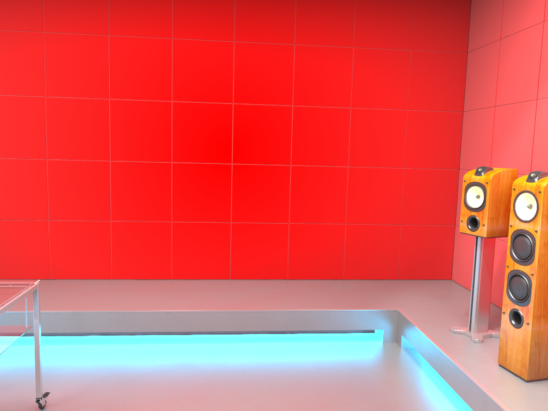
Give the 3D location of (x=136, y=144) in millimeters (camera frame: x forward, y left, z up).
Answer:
(3906, 1134, 500)

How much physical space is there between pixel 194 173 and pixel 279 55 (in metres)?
1.20

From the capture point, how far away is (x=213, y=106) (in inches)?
155

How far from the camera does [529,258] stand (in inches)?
92.2

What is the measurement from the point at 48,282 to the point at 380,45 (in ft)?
11.1

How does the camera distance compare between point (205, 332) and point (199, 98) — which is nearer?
point (205, 332)

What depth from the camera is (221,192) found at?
402cm

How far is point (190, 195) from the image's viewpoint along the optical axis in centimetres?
400

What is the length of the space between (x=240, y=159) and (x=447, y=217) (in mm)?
1913

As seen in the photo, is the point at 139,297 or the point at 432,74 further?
the point at 432,74

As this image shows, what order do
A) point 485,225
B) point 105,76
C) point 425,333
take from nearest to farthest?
point 485,225, point 425,333, point 105,76

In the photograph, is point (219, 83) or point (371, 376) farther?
point (219, 83)

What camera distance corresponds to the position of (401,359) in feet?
10.5

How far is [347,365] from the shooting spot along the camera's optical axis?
10.1 feet

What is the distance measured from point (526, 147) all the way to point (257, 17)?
89.5 inches

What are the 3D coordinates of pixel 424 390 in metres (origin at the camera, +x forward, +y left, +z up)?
(2.77, -0.88, -1.08)

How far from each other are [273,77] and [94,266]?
218cm

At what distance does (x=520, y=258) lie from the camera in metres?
2.40

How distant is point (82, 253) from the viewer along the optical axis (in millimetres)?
3968

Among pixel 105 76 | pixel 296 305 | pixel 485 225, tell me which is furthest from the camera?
pixel 105 76

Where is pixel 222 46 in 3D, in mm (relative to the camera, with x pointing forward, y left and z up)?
(3881, 418, 1297)

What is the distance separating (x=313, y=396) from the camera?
105 inches

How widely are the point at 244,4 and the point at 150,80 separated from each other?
98cm
